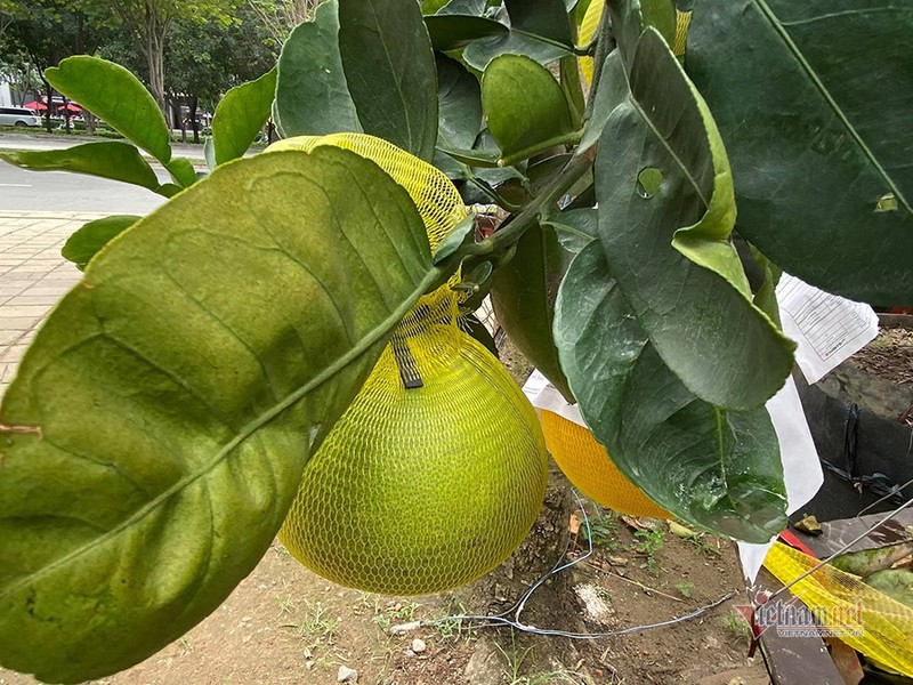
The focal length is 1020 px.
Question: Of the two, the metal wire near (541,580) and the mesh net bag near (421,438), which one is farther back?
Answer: the metal wire

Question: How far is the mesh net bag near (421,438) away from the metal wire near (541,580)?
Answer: 865 millimetres

